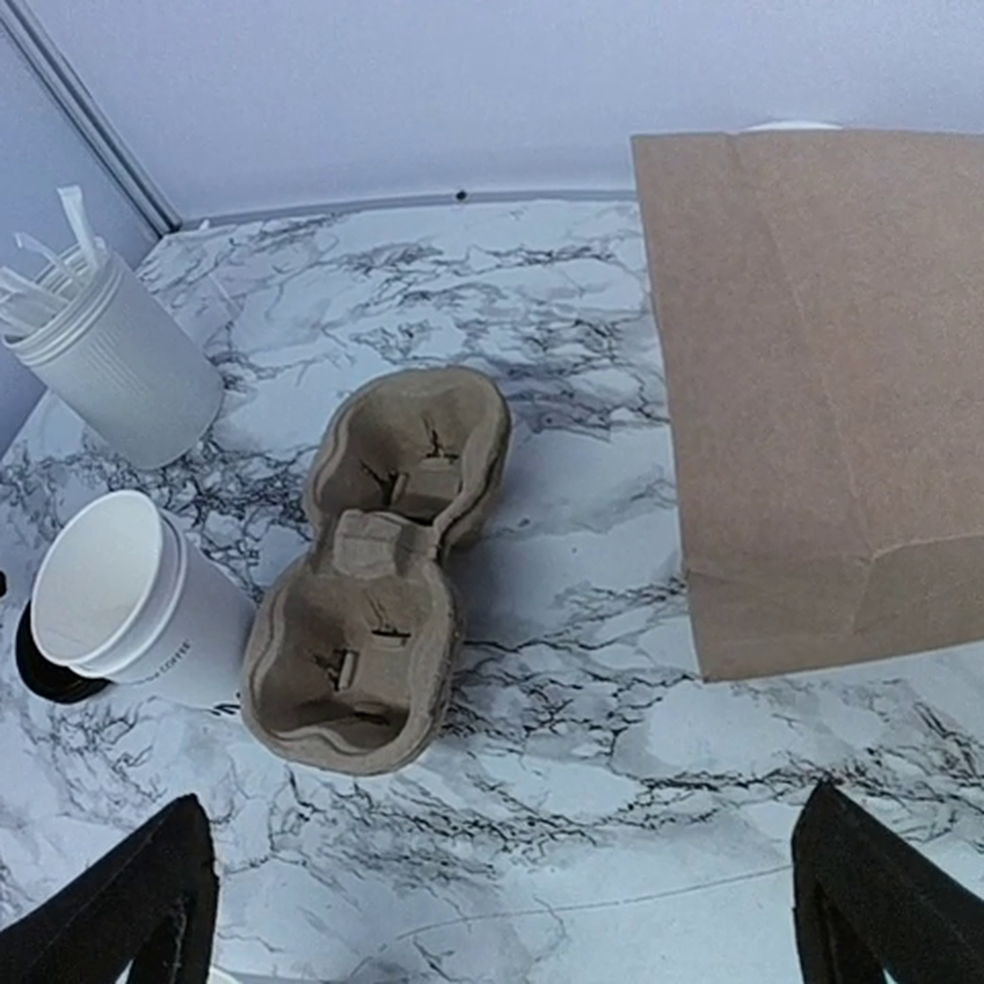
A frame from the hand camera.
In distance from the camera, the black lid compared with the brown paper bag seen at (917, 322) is farther.
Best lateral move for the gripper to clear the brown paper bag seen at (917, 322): left.
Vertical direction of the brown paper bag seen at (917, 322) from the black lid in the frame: up
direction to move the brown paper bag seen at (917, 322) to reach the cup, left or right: left
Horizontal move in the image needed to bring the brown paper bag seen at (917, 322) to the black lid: left.
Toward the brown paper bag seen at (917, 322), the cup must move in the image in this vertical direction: up.
